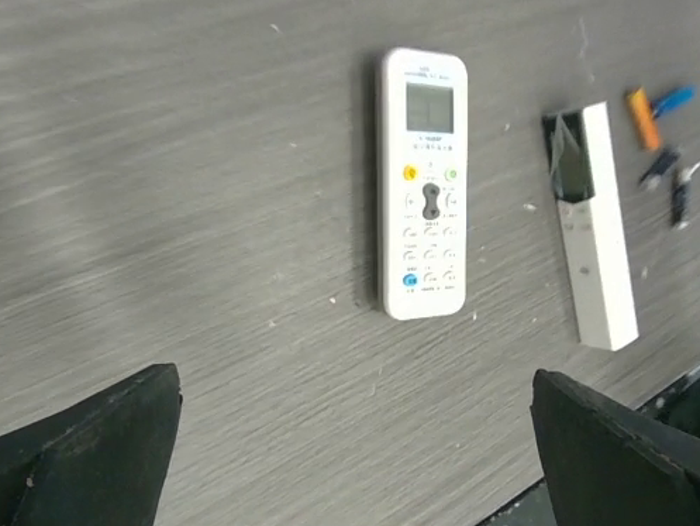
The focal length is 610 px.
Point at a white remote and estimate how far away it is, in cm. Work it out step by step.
Location: (424, 78)
Edges: (422, 51), (422, 317)
Apparent span = 317 - 51 = 266 px
Physical span ≈ 13.1 cm
Distance from the camera = focal length * physical span / apparent span = 610 * 13.1 / 266 = 30.0 cm
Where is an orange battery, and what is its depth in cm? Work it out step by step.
Location: (635, 99)
Edges: (634, 90), (654, 149)
Apparent span = sqrt((654 - 634)^2 + (149 - 90)^2) = 62 px
Physical span ≈ 4.3 cm
Distance from the camera = focal length * physical span / apparent span = 610 * 4.3 / 62 = 42.3 cm
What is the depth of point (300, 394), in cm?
30.9
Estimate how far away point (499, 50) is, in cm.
34.6
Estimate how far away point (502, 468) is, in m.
0.39
